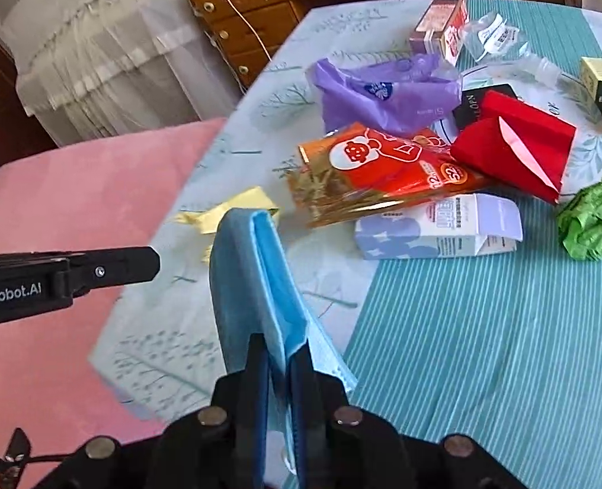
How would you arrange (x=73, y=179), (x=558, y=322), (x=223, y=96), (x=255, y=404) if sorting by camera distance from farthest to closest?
1. (x=223, y=96)
2. (x=73, y=179)
3. (x=558, y=322)
4. (x=255, y=404)

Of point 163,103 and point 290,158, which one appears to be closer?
point 290,158

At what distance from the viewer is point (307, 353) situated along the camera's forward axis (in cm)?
10.7

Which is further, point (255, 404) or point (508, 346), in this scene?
point (508, 346)

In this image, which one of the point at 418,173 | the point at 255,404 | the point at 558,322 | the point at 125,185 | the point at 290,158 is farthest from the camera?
the point at 125,185

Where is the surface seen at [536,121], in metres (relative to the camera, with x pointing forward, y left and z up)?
(0.245, -0.199, 0.102)

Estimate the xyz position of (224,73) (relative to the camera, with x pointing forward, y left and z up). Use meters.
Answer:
(1.335, 0.303, 0.699)

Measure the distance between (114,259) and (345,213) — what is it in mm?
147

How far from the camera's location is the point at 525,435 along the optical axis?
0.164m

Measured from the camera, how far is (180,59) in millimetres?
1176

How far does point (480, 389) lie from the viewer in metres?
0.191

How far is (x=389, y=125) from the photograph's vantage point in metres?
0.289

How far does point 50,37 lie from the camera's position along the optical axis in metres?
1.271

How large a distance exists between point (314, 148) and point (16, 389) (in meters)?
0.727

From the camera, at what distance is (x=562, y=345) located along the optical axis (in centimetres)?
18.2

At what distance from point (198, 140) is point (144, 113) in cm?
101.3

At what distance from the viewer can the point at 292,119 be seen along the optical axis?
0.394 m

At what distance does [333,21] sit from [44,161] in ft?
3.731

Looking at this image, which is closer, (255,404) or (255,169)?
(255,404)

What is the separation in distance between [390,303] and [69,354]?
55.8 cm

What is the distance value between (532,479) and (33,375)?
2.495 feet

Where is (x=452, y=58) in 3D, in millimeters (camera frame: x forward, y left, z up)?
(336, -170, 203)

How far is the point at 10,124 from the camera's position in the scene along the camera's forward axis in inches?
89.88
